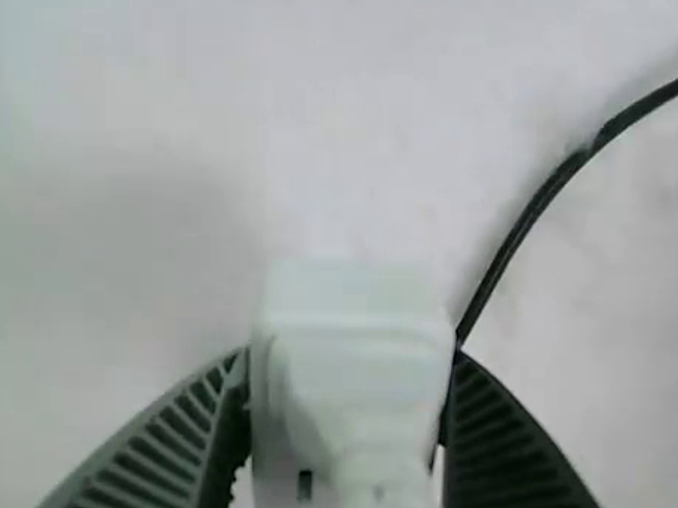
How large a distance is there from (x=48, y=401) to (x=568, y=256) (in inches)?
5.35

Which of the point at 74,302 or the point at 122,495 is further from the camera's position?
the point at 74,302

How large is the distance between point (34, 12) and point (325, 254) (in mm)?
85

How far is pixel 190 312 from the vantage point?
0.167 metres

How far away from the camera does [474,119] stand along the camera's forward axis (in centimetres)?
15.3

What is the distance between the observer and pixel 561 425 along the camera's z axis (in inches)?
6.93

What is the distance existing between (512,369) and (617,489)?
4.6 cm

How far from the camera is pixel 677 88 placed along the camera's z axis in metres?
0.153

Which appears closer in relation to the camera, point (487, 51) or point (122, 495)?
point (122, 495)

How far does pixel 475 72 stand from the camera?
5.91 inches

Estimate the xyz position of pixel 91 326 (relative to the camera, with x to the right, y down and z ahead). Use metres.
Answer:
(-0.063, 0.018, 0.168)

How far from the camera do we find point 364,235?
0.161 metres

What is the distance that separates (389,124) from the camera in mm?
153

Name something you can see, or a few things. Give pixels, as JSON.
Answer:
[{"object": "white plug", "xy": [349, 334]}]

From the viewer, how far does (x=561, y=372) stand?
0.170 m

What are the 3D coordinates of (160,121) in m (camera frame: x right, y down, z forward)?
(-0.041, -0.030, 0.152)

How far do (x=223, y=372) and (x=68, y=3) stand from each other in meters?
0.088
